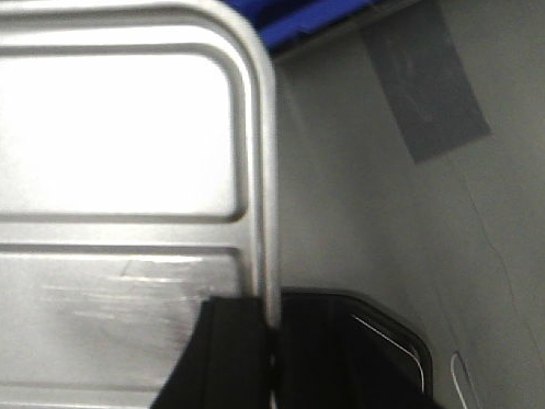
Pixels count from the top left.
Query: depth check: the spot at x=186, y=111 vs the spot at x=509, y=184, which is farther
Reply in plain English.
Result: I'd go with the spot at x=509, y=184.
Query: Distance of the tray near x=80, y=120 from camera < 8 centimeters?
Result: No
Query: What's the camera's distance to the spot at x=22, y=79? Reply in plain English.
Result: Close to 12.3 centimeters.
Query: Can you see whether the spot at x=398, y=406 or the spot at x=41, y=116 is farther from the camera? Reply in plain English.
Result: The spot at x=41, y=116, it's more distant.
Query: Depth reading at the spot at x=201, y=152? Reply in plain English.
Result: The depth is 12.3 centimeters.
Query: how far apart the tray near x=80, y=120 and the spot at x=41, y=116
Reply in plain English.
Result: Estimated: 0.9 centimeters.
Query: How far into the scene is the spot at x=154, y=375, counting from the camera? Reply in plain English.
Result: Close to 13.9 centimeters.
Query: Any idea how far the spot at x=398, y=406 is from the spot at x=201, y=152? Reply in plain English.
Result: The distance is about 7.0 centimeters.
